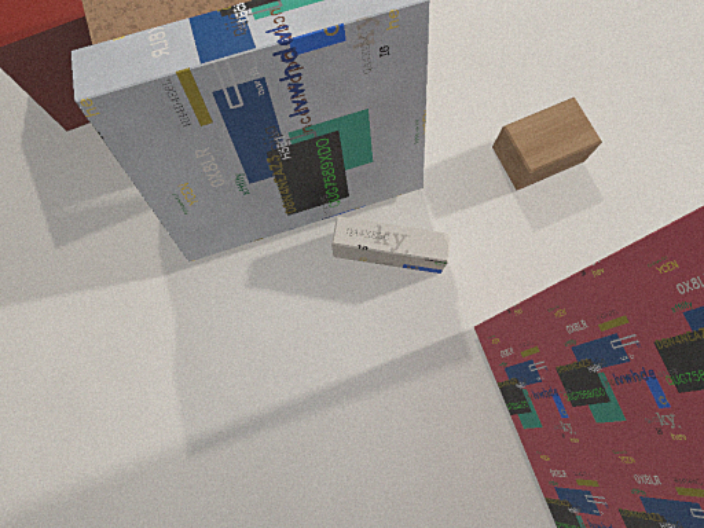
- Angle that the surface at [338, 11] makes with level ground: 16 deg
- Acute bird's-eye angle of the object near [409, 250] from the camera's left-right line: 9 deg
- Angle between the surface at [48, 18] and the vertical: 90 deg
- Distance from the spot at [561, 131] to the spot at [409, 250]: 10.1 centimeters
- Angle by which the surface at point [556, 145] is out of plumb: 90 deg
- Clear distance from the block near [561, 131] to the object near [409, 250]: 5.1 centimeters
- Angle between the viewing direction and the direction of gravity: 15 deg
